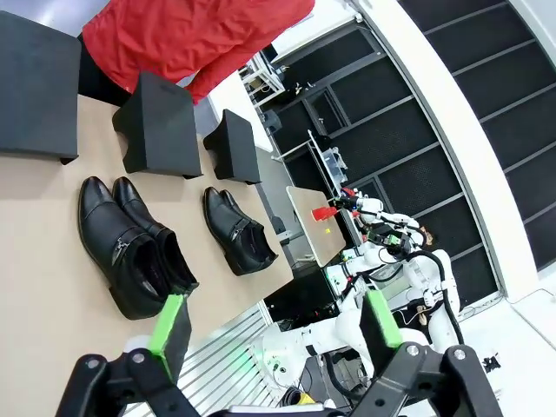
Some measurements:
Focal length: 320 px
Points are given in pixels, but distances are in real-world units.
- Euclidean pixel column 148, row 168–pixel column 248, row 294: 0.45 meters
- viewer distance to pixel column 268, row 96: 4.73 meters
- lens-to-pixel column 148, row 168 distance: 0.63 meters
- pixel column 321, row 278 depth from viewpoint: 2.04 meters
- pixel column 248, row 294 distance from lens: 0.88 meters
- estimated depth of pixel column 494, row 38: 3.43 meters
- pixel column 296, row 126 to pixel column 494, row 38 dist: 3.71 meters
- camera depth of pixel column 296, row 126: 5.34 meters
